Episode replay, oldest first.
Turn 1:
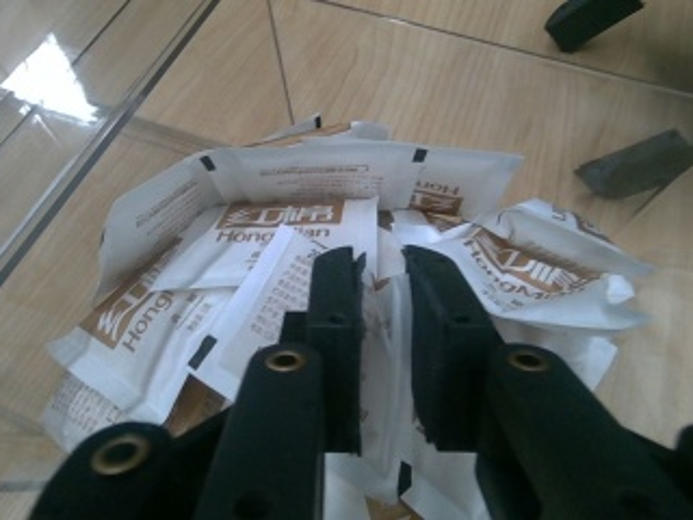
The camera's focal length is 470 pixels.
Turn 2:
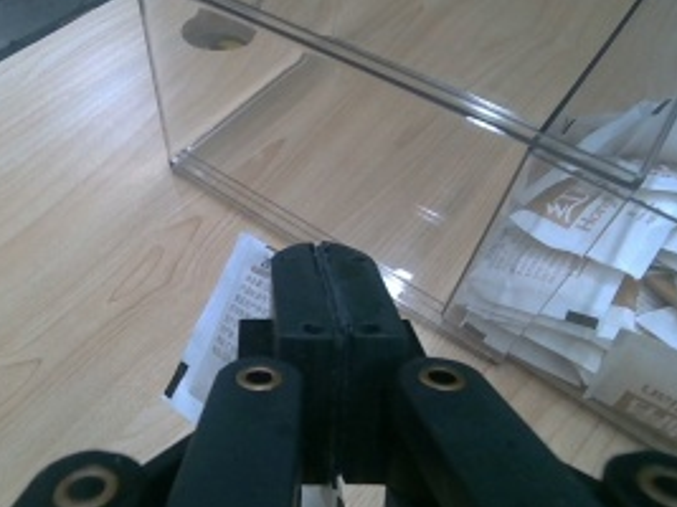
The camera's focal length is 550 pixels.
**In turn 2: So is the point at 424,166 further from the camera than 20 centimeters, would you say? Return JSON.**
{"estimate": true}

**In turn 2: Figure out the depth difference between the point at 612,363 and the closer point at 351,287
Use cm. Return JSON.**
{"estimate_cm": 10.9}

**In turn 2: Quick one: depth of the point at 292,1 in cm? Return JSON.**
{"estimate_cm": 36.3}

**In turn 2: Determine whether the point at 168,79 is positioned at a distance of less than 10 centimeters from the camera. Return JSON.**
{"estimate": false}

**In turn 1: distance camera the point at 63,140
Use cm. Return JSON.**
{"estimate_cm": 24.6}

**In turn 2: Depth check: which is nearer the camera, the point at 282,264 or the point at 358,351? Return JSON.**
{"estimate": "point at 358,351"}

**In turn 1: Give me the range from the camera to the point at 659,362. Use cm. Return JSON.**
{"estimate_cm": 18.6}

